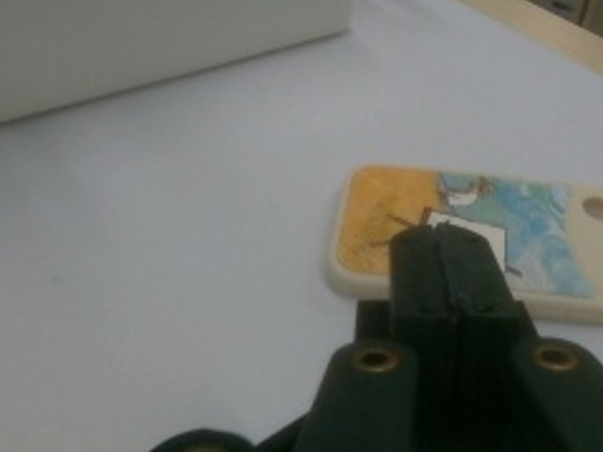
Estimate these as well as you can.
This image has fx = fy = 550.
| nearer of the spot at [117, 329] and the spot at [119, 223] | The spot at [117, 329] |
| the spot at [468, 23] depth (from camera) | 41.7 centimetres |
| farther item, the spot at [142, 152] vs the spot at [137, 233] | The spot at [142, 152] |
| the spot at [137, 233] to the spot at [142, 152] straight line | 6.0 centimetres |
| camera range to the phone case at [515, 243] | 23.6 centimetres |
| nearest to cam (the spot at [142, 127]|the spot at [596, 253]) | The spot at [596, 253] |
